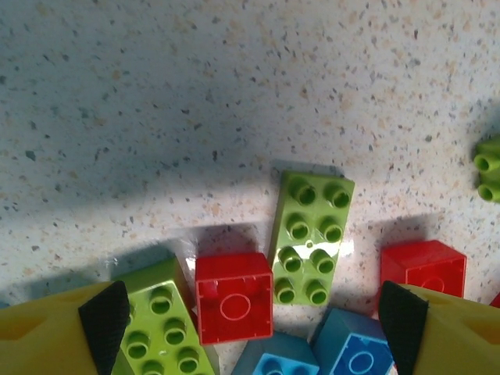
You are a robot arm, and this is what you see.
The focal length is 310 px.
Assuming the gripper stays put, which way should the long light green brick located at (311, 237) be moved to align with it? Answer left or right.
left

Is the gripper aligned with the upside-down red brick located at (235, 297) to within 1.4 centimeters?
no

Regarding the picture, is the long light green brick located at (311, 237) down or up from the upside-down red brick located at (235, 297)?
up

